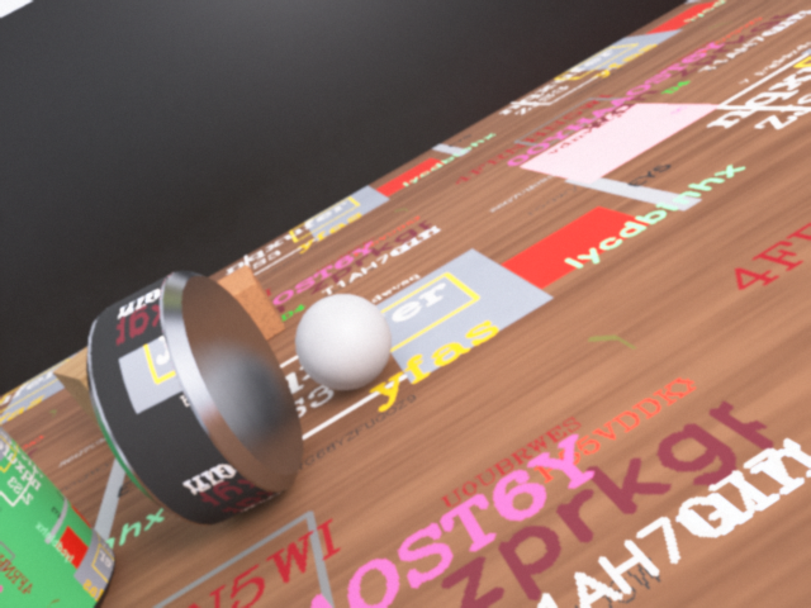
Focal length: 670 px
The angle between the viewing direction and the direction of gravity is 68 degrees.
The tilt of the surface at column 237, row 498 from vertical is 33 degrees.
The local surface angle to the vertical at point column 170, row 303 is 41 degrees.
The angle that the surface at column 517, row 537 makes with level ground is 0 degrees.
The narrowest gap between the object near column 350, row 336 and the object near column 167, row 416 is 7 millimeters.
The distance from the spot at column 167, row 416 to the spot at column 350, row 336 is 83 millimeters.
